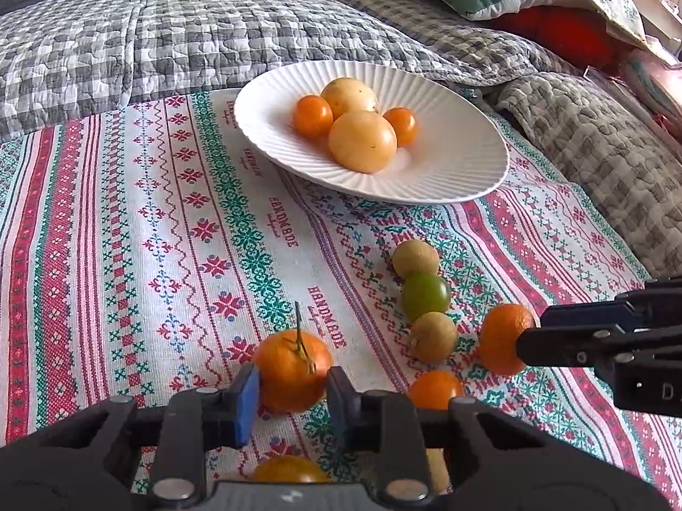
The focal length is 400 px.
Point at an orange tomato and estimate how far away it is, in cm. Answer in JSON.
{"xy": [313, 114], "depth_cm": 27.2}
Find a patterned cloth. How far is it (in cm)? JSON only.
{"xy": [130, 251], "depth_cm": 22.0}
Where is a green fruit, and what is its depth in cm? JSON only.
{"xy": [425, 292], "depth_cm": 20.4}
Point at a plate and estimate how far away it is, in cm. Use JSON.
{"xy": [458, 160], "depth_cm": 27.6}
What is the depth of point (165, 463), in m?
0.068
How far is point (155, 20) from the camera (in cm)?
34.7
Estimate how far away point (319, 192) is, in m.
0.276
